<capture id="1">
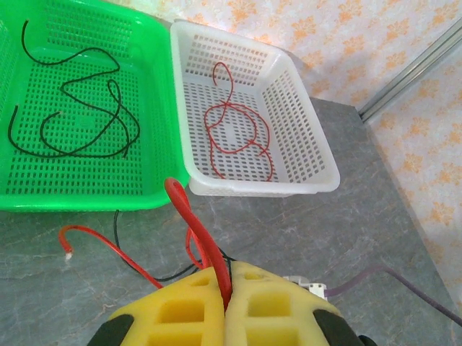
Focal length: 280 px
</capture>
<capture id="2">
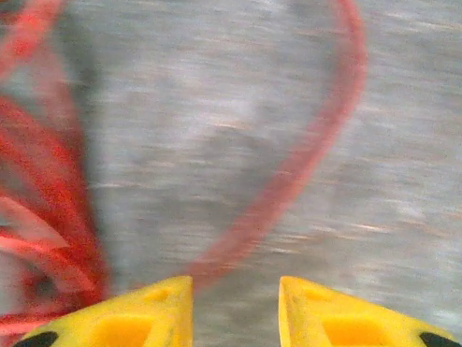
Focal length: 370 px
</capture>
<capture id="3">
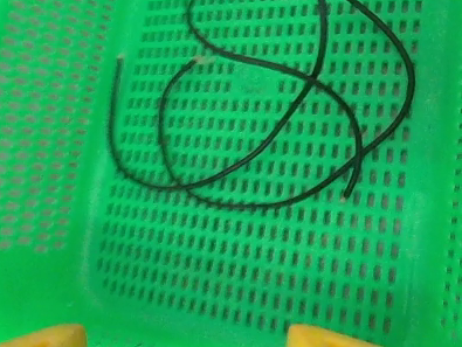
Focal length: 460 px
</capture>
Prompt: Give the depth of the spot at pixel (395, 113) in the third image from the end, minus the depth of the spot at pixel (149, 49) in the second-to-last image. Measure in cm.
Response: 67.7 centimetres

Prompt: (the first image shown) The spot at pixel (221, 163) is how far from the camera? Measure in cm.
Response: 51.2 centimetres

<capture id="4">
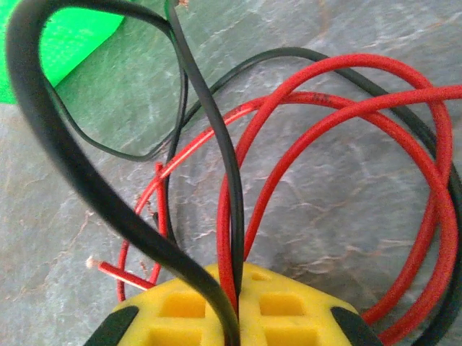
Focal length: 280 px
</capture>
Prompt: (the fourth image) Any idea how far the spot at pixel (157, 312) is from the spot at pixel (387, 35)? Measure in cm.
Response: 10.3 centimetres

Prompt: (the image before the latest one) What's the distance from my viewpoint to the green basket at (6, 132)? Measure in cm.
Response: 23.7 centimetres

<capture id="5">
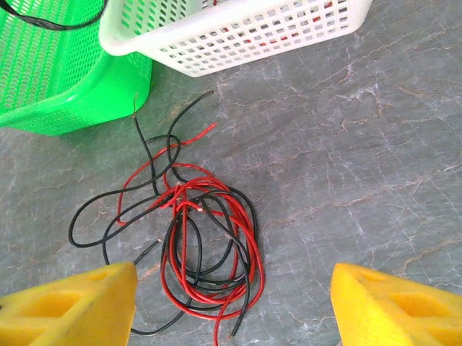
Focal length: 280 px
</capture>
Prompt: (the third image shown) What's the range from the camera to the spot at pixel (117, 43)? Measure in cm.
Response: 29.8 centimetres

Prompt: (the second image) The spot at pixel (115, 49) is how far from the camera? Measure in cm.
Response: 10.5 centimetres

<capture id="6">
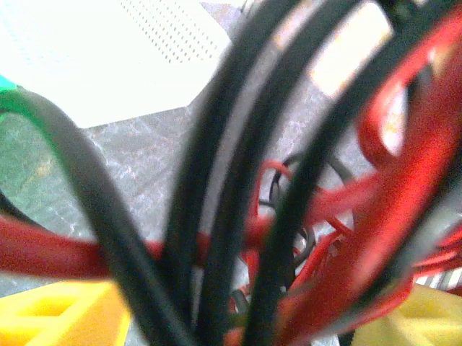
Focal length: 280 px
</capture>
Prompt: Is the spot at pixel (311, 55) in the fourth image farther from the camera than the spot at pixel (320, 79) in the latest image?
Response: no

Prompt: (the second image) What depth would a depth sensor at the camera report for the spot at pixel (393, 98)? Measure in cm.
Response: 10.4 centimetres

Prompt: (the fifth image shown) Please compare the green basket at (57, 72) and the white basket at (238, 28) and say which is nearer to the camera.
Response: the white basket

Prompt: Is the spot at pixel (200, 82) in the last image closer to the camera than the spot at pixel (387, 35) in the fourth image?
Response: no

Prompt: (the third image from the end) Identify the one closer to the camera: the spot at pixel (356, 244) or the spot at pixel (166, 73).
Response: the spot at pixel (356, 244)

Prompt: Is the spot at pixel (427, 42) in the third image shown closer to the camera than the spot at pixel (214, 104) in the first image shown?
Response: yes

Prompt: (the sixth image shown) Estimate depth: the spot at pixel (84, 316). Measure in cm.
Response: 6.4 centimetres

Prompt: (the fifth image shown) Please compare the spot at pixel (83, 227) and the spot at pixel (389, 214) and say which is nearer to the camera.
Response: the spot at pixel (389, 214)

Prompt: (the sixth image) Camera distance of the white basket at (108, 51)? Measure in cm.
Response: 42.2 centimetres

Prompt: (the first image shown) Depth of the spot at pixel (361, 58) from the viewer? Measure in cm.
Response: 68.1 centimetres

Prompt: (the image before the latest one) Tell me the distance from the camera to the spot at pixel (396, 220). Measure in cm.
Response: 21.1 centimetres

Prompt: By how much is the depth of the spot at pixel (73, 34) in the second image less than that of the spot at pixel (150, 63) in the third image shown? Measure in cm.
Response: 19.1 centimetres

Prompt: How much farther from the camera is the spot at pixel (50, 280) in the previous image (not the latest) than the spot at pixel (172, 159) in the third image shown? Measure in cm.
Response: 6.6 centimetres

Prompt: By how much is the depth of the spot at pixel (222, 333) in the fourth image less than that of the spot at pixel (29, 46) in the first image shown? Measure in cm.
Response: 40.8 centimetres

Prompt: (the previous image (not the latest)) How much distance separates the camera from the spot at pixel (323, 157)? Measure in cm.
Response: 24.9 centimetres

